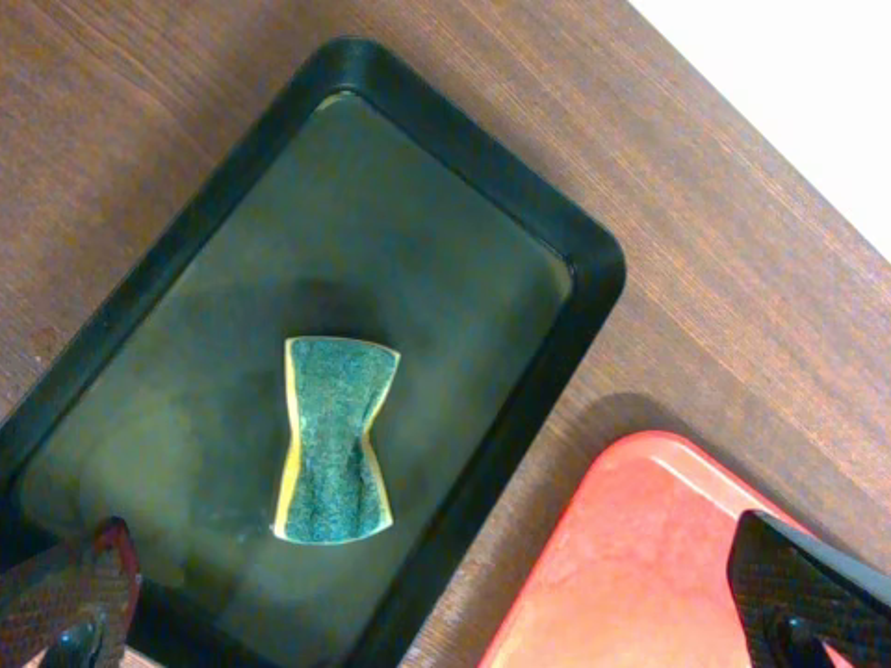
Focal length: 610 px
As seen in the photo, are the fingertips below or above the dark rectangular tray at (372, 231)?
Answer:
Below.
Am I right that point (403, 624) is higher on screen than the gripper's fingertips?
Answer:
No.
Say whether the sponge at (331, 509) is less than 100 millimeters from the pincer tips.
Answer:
No.
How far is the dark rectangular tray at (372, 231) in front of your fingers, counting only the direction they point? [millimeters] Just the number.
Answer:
237
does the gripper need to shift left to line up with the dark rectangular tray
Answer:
Yes.
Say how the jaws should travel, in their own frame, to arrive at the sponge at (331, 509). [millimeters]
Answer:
left by 47, down by 115, forward by 136
